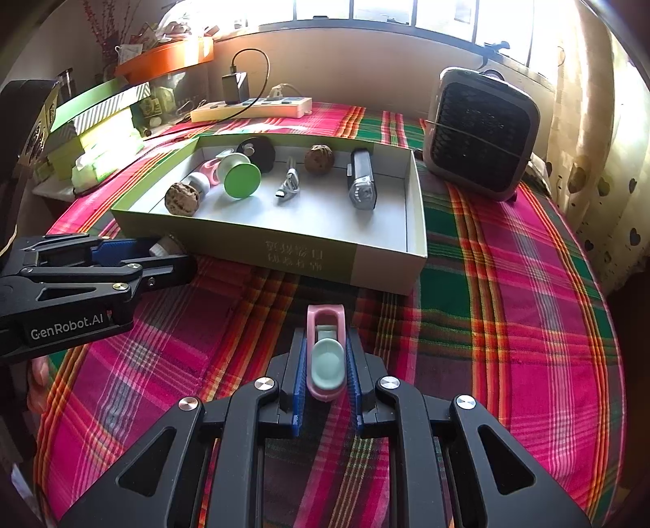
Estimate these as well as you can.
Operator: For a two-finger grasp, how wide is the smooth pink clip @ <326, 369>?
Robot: 1.6 cm
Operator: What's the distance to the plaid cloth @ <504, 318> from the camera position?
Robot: 13.5 cm
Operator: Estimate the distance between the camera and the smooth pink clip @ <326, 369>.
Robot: 9.8 cm
